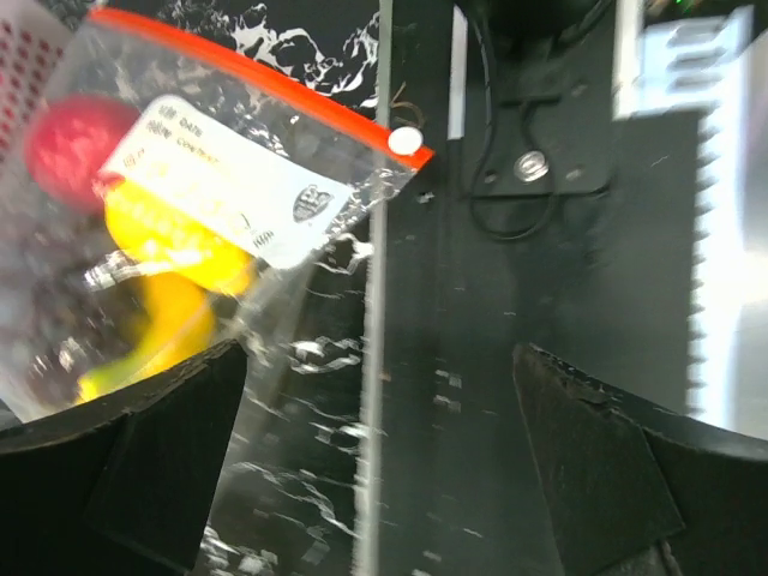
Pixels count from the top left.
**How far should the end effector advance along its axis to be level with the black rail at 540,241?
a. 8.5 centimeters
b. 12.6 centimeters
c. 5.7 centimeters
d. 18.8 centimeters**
a

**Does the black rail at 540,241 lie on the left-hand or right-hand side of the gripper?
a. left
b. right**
b

